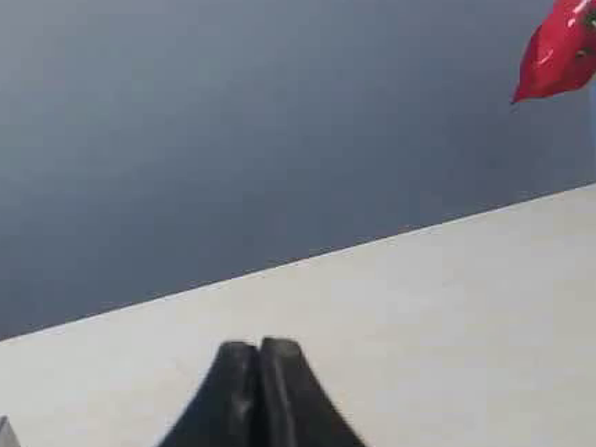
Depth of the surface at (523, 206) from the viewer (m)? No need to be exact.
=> Its depth is about 0.72 meters.
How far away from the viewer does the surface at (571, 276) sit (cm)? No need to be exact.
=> 58 centimeters from the camera.
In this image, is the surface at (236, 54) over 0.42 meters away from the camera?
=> yes
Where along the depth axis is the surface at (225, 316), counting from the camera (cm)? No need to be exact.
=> 66 centimeters.
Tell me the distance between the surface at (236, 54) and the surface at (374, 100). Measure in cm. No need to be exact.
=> That's roughly 18 centimeters.
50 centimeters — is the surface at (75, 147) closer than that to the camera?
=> no
